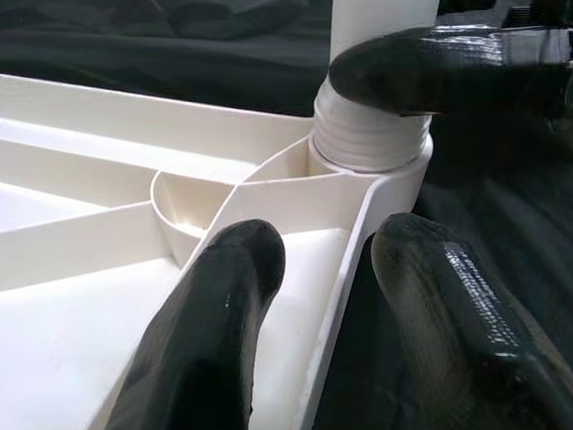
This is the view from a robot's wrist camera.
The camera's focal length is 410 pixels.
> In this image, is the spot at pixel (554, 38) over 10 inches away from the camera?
no
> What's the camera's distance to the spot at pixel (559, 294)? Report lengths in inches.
6.2 inches
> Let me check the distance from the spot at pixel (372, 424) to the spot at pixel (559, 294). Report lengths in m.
0.091 metres
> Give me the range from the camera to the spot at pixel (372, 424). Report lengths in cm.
13.1 centimetres
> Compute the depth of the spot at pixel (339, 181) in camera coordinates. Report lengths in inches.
6.2 inches
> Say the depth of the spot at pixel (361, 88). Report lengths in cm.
12.5 centimetres
